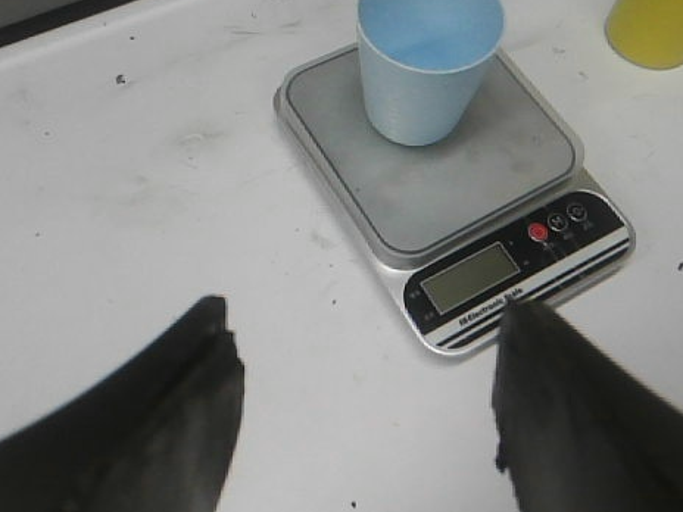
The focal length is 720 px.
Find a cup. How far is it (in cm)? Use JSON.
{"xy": [430, 21], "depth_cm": 39.7}
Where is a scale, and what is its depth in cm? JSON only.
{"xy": [486, 217], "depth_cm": 40.0}
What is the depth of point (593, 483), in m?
0.084
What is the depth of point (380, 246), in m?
0.387
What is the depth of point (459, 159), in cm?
41.6
